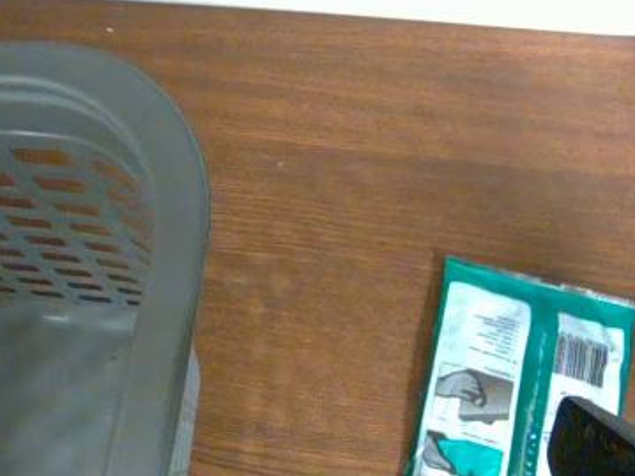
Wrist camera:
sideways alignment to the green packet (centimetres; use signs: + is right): 19.1
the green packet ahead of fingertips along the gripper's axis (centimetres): 26.9
